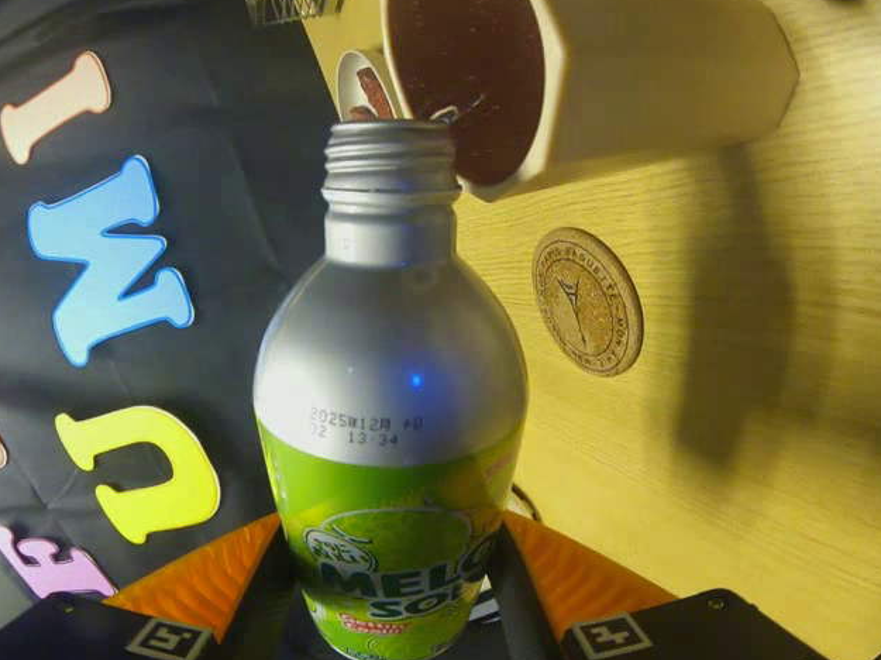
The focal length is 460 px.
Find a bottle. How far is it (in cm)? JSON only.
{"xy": [388, 371], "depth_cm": 8.5}
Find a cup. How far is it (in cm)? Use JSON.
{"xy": [608, 61], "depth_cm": 7.1}
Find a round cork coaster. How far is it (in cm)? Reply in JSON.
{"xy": [588, 301], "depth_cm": 25.9}
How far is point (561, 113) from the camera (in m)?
0.080
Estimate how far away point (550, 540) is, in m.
0.116
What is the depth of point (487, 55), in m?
0.131
